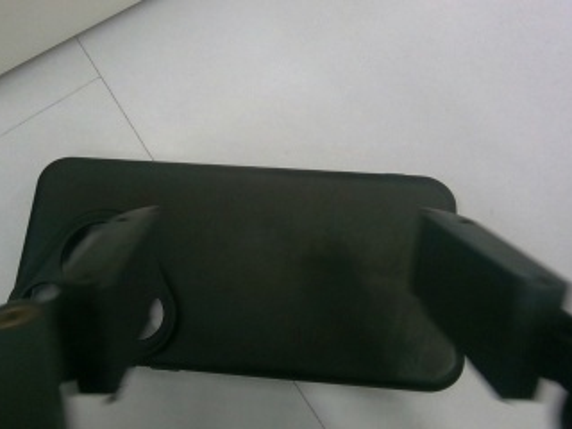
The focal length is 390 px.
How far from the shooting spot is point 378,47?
17.9 centimetres

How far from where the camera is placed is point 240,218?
0.481 ft

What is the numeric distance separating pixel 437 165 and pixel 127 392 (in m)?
0.151

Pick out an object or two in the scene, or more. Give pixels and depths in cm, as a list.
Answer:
- case [294, 269]: 14.3 cm

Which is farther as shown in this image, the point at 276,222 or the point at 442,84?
the point at 442,84

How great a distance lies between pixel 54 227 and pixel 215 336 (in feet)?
0.245

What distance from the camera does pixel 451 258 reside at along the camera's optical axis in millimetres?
87

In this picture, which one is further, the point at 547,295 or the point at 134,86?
the point at 134,86

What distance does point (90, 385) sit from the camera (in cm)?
6.7

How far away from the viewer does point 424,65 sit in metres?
0.178

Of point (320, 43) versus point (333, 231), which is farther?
point (320, 43)

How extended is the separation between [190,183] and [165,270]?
3.5 cm

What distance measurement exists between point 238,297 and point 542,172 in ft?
0.438

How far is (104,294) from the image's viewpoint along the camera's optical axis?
0.065 metres

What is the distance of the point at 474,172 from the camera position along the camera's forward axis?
0.547 ft

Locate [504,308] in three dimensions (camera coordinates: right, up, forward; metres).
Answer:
(0.038, -0.017, 0.072)

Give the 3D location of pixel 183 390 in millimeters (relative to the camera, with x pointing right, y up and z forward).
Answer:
(-38, -65, 140)

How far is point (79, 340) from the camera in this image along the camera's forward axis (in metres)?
0.066
